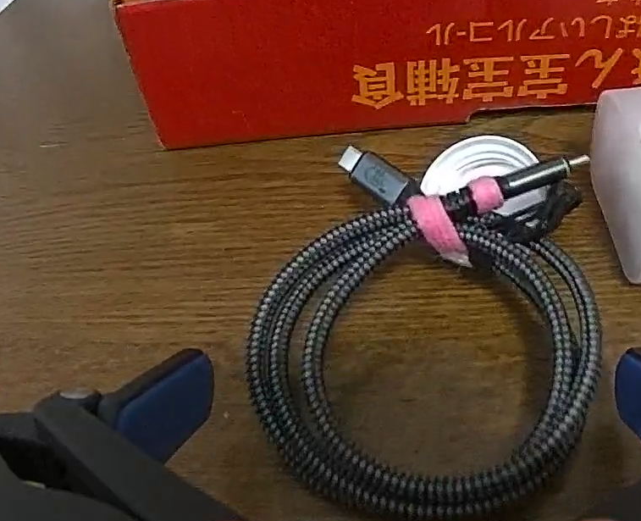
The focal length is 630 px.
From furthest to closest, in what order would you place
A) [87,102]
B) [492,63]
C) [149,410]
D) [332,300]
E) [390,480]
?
[87,102] → [492,63] → [332,300] → [390,480] → [149,410]

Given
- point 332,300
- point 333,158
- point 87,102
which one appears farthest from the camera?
point 87,102

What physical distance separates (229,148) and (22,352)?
0.121 metres

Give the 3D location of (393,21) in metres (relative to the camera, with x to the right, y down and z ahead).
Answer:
(0.025, -0.086, 0.216)

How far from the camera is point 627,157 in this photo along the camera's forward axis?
0.560 ft

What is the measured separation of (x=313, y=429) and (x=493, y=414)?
4.8cm

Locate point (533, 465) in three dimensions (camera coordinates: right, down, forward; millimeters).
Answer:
(46, 47, 132)

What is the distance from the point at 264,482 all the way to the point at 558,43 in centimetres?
18.5

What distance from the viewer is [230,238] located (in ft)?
0.744

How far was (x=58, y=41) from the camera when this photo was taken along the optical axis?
1.278 ft

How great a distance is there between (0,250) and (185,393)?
0.161 m

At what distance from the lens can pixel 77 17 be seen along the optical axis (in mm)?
415

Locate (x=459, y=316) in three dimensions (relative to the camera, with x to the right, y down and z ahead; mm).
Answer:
(41, 17, 186)

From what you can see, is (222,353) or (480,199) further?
(222,353)

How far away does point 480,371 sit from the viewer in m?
0.172

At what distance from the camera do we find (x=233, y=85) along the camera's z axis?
0.243 m

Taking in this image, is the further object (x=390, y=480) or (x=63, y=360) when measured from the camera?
(x=63, y=360)

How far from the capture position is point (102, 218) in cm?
24.8

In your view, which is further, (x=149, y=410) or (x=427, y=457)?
(x=427, y=457)

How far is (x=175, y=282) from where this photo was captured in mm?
217

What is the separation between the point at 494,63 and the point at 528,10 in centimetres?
2.6

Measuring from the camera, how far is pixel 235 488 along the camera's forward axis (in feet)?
0.526

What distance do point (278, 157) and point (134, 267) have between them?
2.92 inches
